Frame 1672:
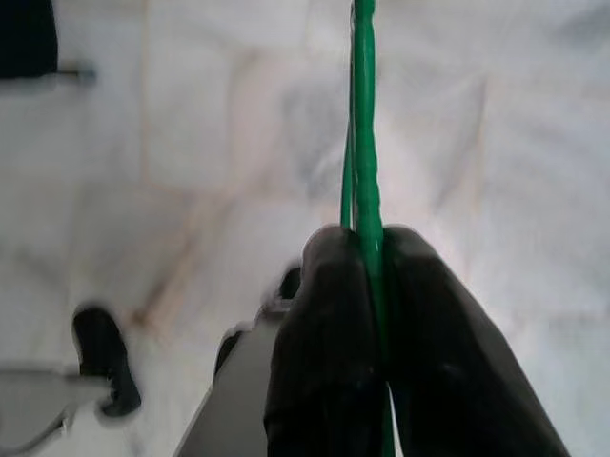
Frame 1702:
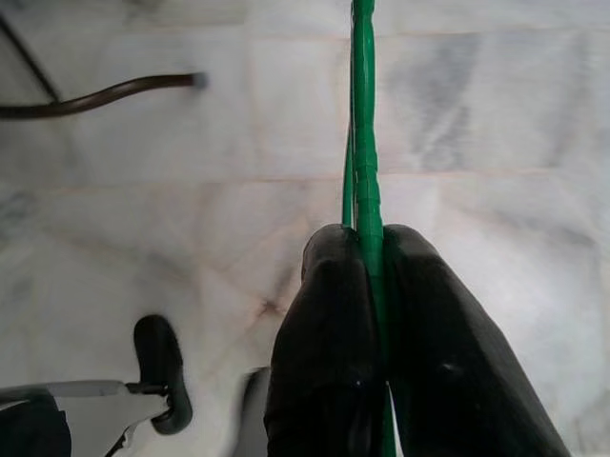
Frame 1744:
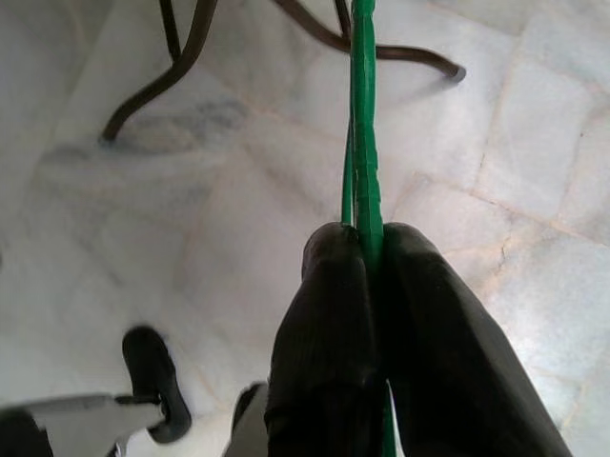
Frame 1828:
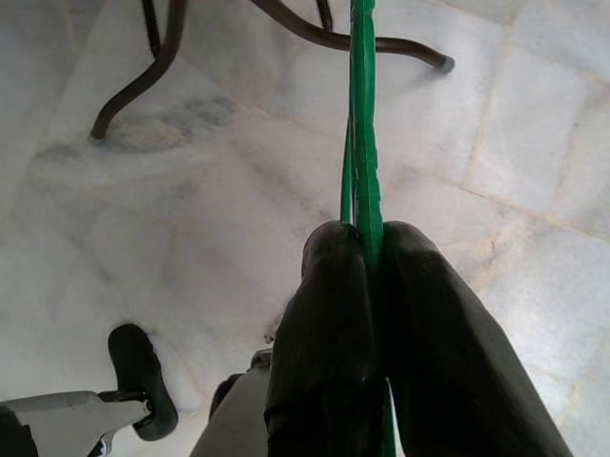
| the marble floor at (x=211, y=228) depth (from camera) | 65 centimeters |
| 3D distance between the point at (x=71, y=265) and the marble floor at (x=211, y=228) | 27 centimeters |
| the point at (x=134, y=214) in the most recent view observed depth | 67 centimeters |
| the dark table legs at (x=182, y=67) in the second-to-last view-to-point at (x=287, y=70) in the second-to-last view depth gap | 13 centimeters |
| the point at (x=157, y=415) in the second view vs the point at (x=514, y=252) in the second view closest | The point at (x=157, y=415) in the second view |
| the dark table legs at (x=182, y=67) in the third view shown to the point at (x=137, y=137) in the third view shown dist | 21 centimeters |
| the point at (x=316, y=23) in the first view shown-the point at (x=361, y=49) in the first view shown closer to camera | The point at (x=361, y=49) in the first view shown |
